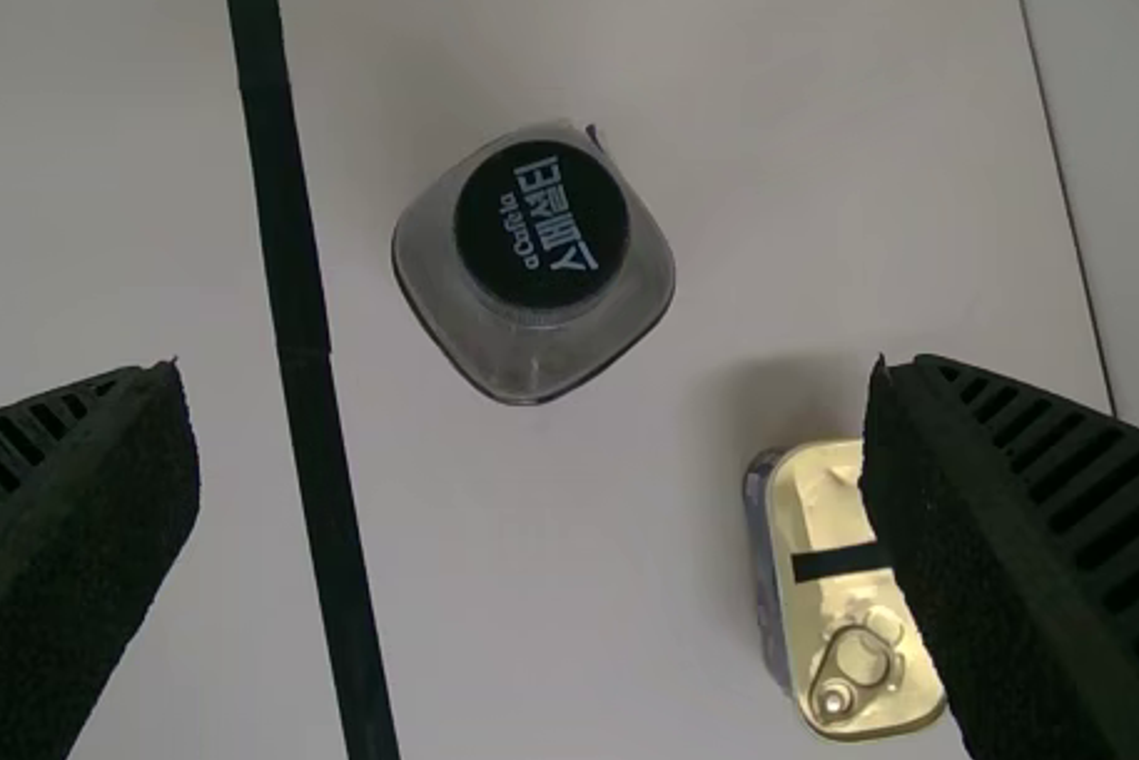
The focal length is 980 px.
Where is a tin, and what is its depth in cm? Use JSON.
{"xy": [833, 586], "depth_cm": 33.2}
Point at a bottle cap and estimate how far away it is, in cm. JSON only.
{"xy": [542, 225], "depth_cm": 21.3}
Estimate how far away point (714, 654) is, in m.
0.369
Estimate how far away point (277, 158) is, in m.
0.372
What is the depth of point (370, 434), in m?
0.365
